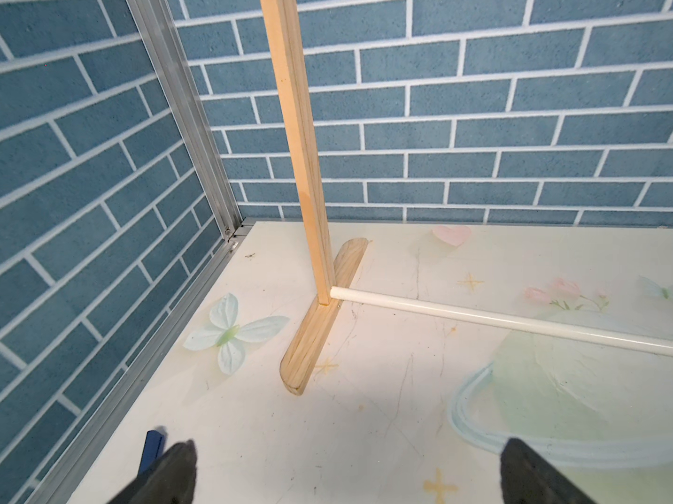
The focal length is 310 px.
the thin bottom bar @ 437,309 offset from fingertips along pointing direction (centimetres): 23
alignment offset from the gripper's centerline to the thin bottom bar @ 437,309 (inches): right: 4 / down: 4
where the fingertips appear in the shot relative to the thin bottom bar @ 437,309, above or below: below
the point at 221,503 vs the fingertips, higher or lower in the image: lower
